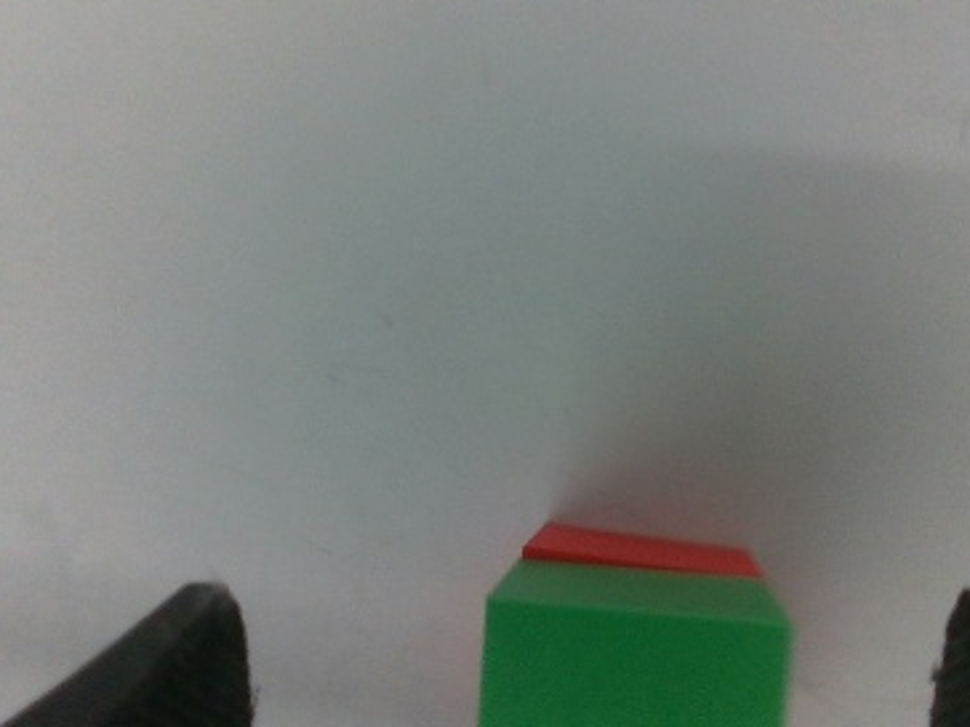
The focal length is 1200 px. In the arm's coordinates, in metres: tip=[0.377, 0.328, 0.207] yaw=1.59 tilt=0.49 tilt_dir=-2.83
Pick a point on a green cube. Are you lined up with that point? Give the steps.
Green cube: pixel (635, 656)
Where the gripper would land: (637, 597)
Error right in the image ≈ 0.000 m
Error up in the image ≈ -0.009 m
Image right, in the arm's axes = (cos(yaw), sin(yaw)) = (cos(1.59), sin(1.59)) = (-0.019, 1.000)
Image up, in the arm's axes = (-sin(yaw), cos(yaw)) = (-1.000, -0.019)
Move = error right × image right + error up × image up = 0.000 × (-0.019, 1.000) + (-0.009) × (-1.000, -0.019) = (0.009, 0.000) m
Goal = tip + move = (0.377, 0.328) + (0.009, 0.000) = (0.386, 0.328) m
Distance to move = √(0.009² + 0.000²) = 0.009 m
Lined up (within 0.02 m)? 0.009 < 0.02, so yes
